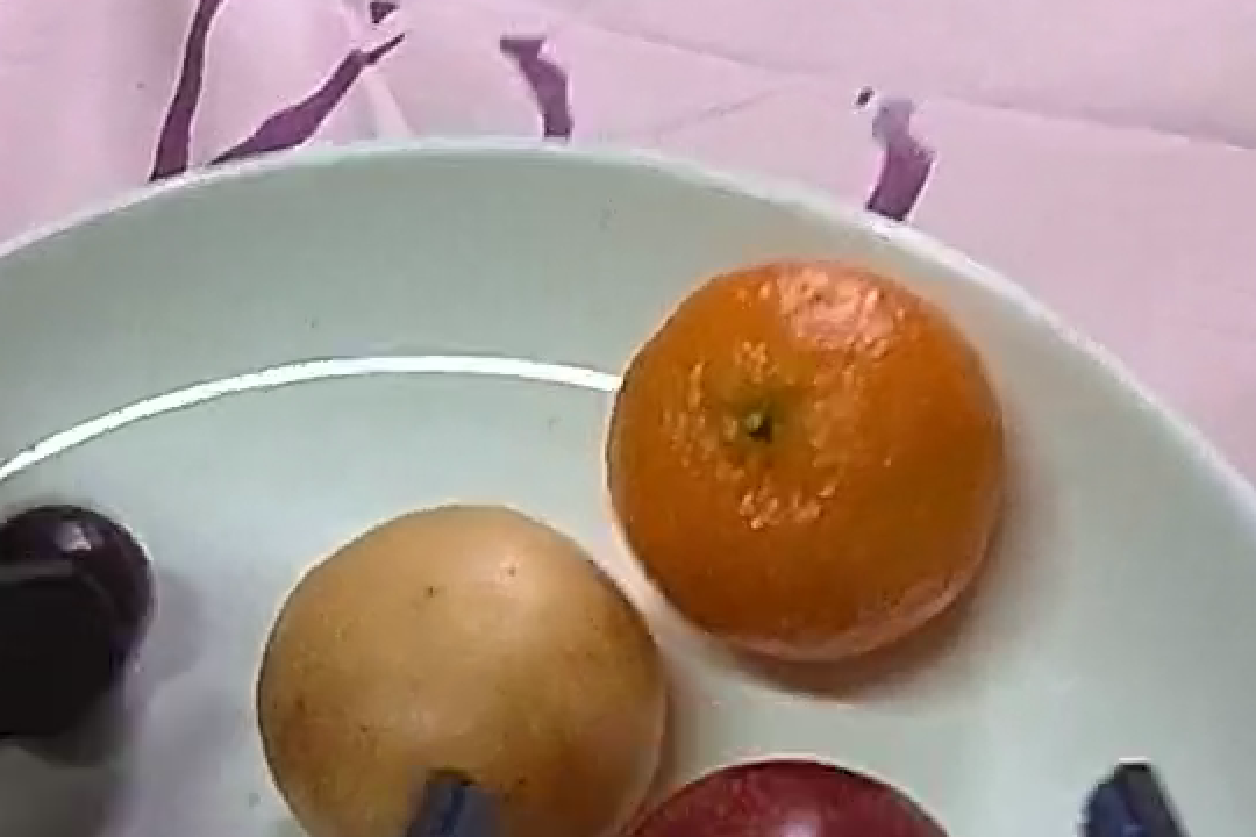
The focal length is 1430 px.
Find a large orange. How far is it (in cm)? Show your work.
Pixel: (810, 461)
Endpoints: (805, 263), (805, 661)
Apparent size = 661 - 263 = 398 px
Actual size ≈ 4.5 cm
Distance from the camera = focal length * actual size / apparent size = 1430 * 4.5 / 398 = 16.2 cm
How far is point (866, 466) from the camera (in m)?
0.152
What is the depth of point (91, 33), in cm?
29.7
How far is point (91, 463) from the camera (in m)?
0.195
